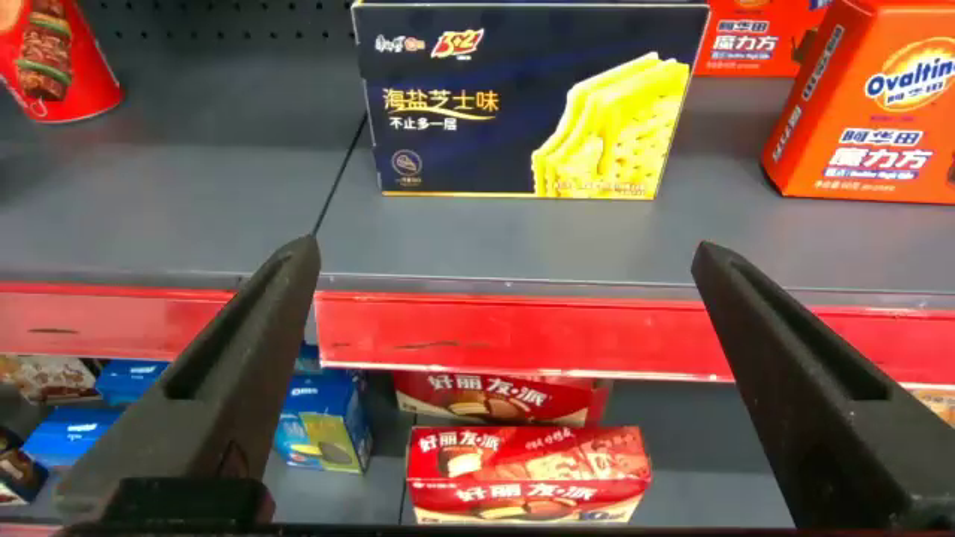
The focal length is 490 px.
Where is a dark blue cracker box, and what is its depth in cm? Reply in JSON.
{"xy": [531, 97], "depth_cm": 25.5}
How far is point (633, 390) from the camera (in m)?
0.65
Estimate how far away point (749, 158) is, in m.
0.33
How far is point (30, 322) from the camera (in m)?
0.26
